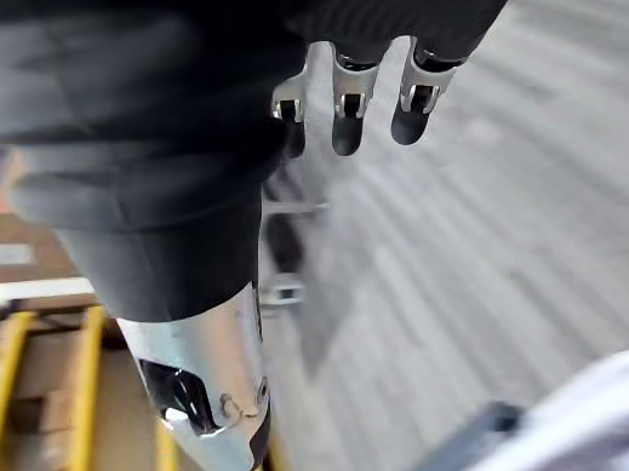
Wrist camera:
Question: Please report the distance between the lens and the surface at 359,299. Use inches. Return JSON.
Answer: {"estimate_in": 40.1}

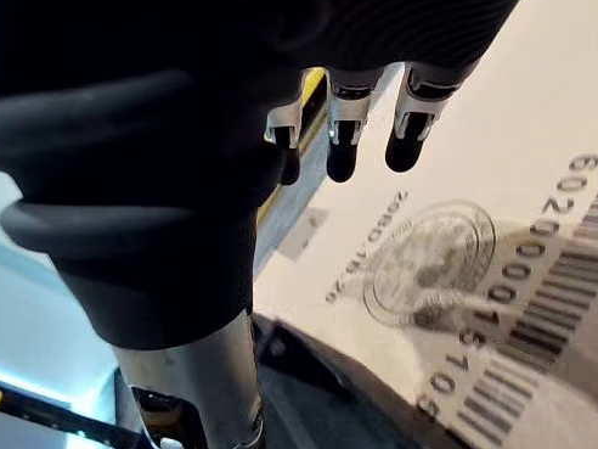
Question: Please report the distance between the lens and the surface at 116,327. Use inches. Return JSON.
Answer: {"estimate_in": 2.5}

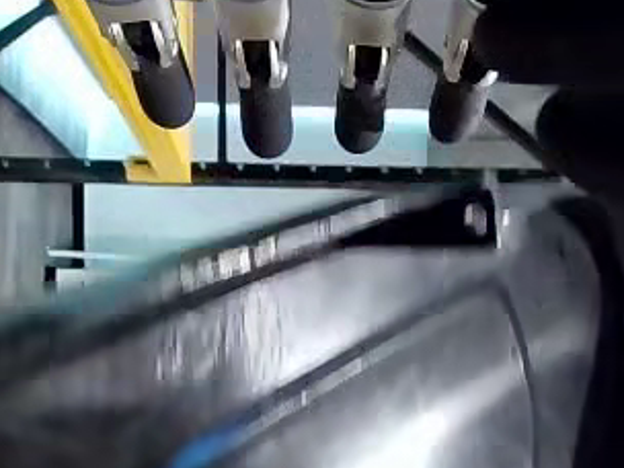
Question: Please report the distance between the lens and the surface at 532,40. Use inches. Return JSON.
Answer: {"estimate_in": 2.6}

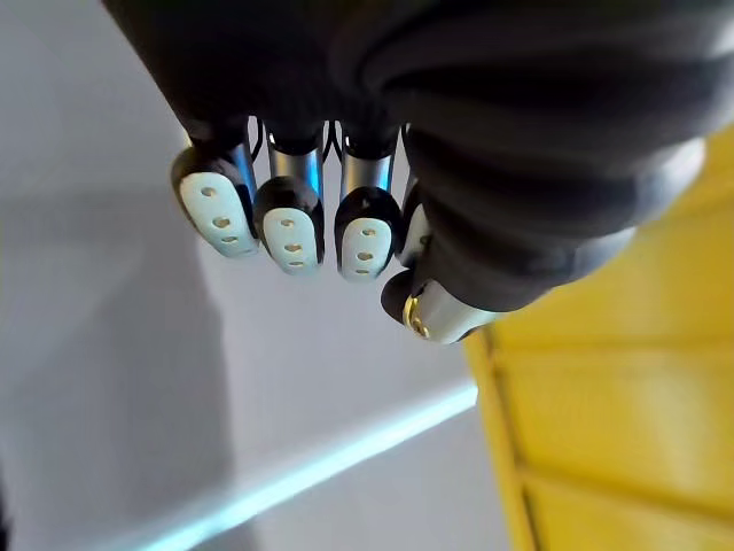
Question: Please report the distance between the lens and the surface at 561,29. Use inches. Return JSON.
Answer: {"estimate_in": 1.6}

